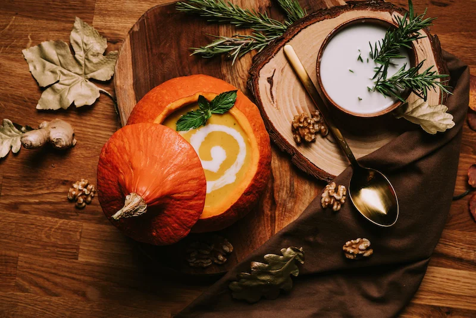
Q: How far from the camera would you say the mint leaf garnish at <206, 111> is? In cm, please.
A: 51.5 centimeters
Q: Where along the depth axis is the golden spoon at <363, 178>, counting from the camera? In cm, please.
A: 56.0 centimeters
Q: Work out how far the surface at <382, 259> is from the camera's viewpoint. In cm, please.
A: 56.5 centimeters
Q: What is the distance between the camera and the rosemary sprig at <234, 45>? In cm, please.
A: 57.2 centimeters
Q: How far is the ginger root at <50, 135> from where the picture was taken? In cm, please.
A: 57.8 centimeters
Q: What depth would a depth sensor at the camera report for the whole orange pumpkin at <245, 118>? In cm, please.
A: 52.0 centimeters
